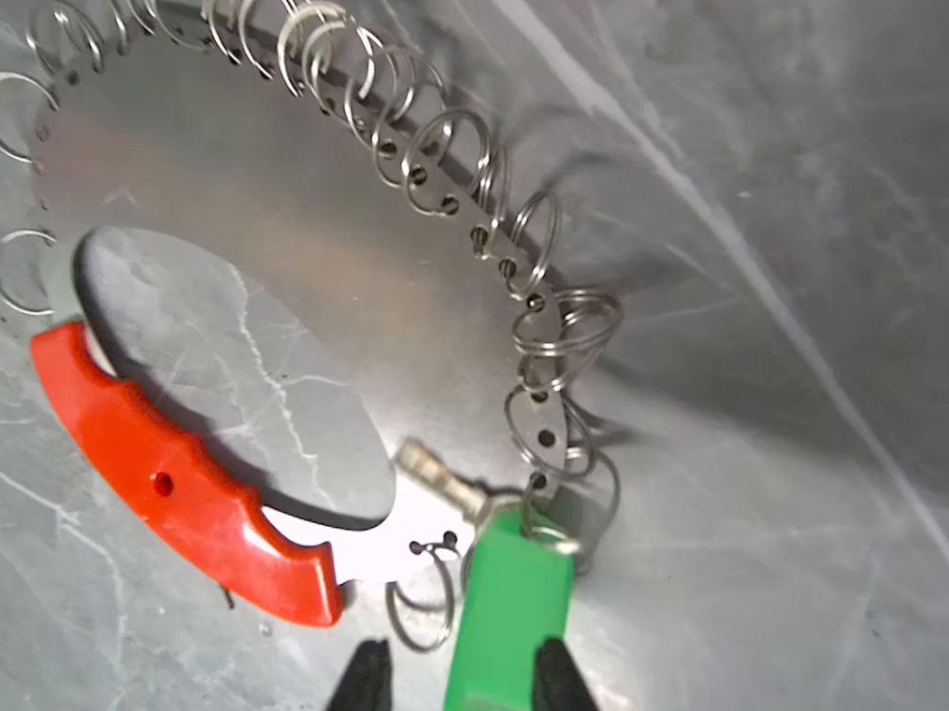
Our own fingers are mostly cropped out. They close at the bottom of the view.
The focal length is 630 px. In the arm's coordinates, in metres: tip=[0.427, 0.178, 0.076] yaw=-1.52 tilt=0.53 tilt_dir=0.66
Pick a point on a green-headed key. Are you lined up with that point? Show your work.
Green-headed key: pixel (509, 624)
Where the gripper would land: (513, 553)
Gap right in the picture ≈ 0.000 m
Gap up in the picture ≈ -0.011 m
Picture right, in the arm's axes = (cos(yaw), sin(yaw)) = (cos(-1.52), sin(-1.52)) = (0.051, -0.999)
Picture up, in the arm's axes = (-sin(yaw), cos(yaw)) = (0.999, 0.051)
Move = gap right * picture right + gap up * picture up = 0.000 * (0.051, -0.999) + (-0.011) * (0.999, 0.051) = (-0.011, -0.001) m
Goal = tip + move = (0.427, 0.178) + (-0.011, -0.001) = (0.416, 0.177) m
Distance to move = sqrt((-0.011)^2 + (-0.001)^2) = 0.011 m
Lined up (within 0.02 m)? 0.011 < 0.02, so yes
